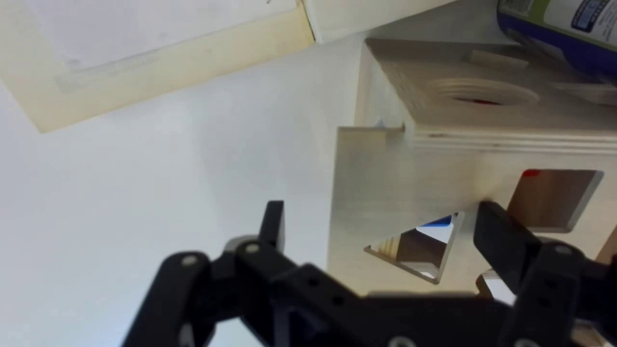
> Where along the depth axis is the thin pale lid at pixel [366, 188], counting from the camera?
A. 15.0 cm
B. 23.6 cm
A.
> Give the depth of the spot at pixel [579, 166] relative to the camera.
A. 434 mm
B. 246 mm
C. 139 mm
C.
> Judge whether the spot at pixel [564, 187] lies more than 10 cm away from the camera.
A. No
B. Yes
B.
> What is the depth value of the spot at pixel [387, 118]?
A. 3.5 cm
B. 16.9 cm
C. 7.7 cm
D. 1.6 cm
B.
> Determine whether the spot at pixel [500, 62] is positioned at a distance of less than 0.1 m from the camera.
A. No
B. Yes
A.
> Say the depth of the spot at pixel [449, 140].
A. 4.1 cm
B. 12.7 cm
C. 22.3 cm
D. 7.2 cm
B.
